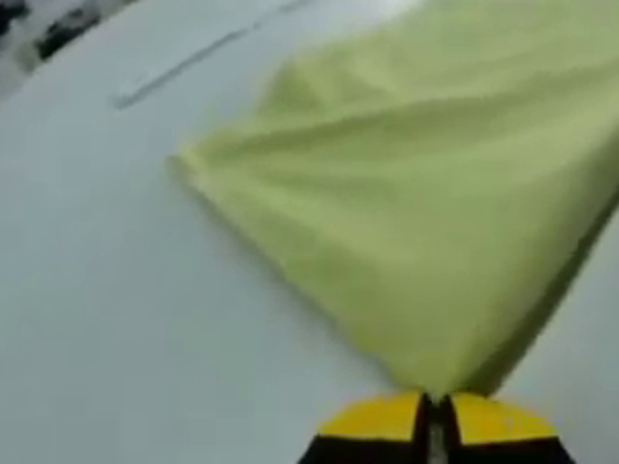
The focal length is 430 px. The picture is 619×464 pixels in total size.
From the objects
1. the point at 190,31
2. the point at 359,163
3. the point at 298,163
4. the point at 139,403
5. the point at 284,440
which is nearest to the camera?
the point at 284,440

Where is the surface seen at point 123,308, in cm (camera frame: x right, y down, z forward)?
(-9.2, 3.6, 19.3)

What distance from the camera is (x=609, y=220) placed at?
135 millimetres

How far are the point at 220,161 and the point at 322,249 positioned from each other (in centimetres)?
10.3

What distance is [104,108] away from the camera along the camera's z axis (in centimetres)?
38.2

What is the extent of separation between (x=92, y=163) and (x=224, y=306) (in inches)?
8.25

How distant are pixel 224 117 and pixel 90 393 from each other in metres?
0.187

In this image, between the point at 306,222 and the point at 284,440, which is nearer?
the point at 284,440

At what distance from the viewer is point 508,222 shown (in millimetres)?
141

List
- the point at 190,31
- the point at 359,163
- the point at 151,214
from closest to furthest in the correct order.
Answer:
the point at 359,163 → the point at 151,214 → the point at 190,31

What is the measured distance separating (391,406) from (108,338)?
142mm

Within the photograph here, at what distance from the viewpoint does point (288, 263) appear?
0.560 ft

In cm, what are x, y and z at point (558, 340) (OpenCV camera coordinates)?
(7.6, 3.6, 11.6)

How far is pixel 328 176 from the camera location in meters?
0.189

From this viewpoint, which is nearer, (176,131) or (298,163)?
(298,163)

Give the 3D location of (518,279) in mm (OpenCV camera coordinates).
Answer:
(66, 16, 127)

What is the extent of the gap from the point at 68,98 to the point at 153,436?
0.466 metres

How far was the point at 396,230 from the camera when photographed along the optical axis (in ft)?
0.515

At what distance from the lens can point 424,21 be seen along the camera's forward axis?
28.4cm

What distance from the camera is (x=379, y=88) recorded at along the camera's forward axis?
0.226 meters

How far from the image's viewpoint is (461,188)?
0.160 meters

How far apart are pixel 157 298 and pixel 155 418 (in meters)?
0.057

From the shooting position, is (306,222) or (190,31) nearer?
(306,222)
